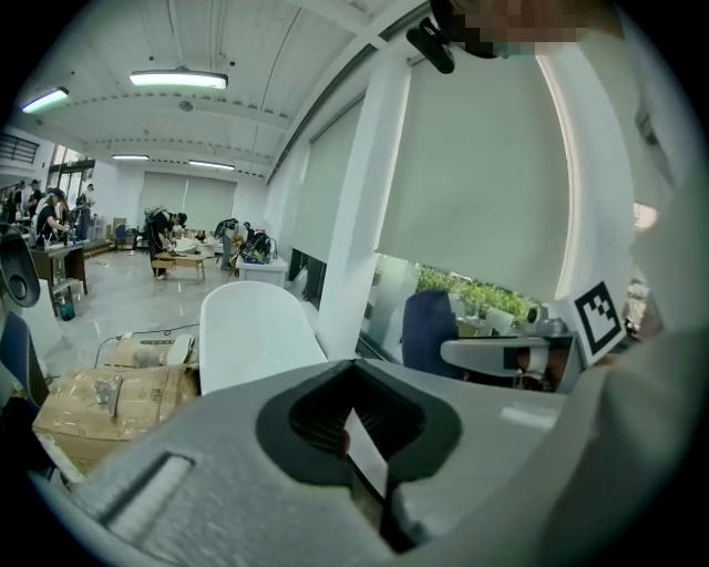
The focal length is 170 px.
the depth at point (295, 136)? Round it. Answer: ~223 centimetres
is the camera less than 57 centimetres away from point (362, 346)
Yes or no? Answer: No
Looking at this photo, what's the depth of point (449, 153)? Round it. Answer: ~56 centimetres
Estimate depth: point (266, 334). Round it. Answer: ~127 centimetres
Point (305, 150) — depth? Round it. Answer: ~208 centimetres
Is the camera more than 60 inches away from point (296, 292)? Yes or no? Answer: Yes
